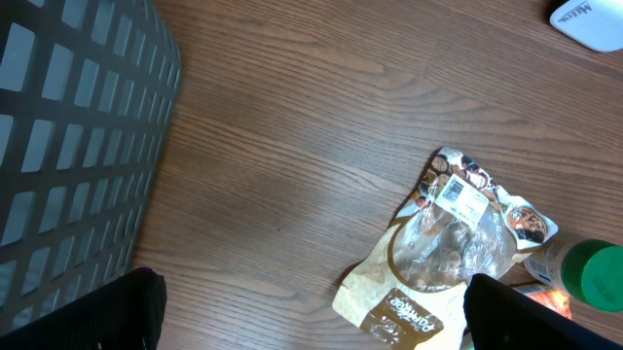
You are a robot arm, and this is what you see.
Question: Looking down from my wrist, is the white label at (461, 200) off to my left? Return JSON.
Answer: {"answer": false}

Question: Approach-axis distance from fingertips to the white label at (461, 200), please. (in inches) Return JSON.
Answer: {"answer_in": 9.0}

